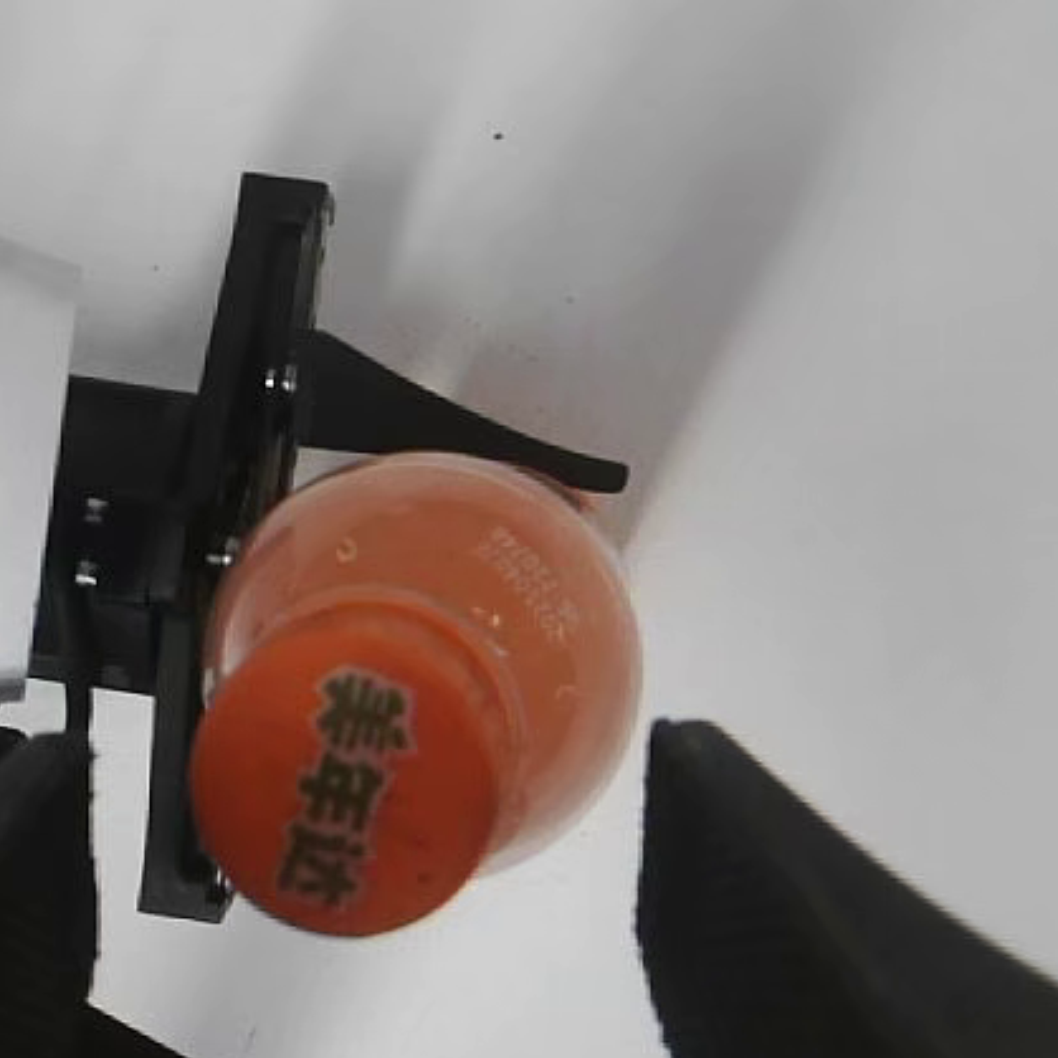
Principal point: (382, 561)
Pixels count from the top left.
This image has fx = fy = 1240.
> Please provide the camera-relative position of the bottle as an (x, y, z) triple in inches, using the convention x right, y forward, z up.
(0.1, 4.5, -0.4)
